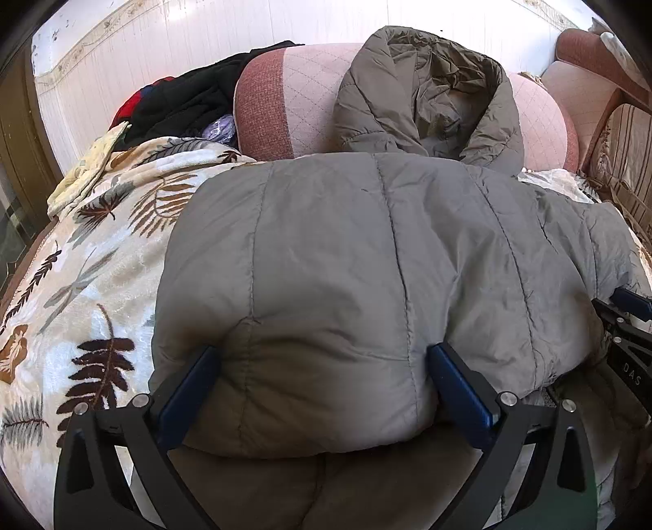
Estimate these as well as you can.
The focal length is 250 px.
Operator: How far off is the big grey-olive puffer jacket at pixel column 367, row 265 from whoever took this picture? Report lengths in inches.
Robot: About 4.3 in.
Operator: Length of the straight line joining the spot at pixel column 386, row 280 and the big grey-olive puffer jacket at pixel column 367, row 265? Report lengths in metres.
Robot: About 0.011 m.
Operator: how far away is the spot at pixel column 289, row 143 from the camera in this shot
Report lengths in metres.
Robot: About 0.373 m.
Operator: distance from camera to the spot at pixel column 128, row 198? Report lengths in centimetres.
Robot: About 30.4 cm.
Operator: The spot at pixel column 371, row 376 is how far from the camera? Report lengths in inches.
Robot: About 3.5 in.
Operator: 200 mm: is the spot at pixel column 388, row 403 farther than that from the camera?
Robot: No.
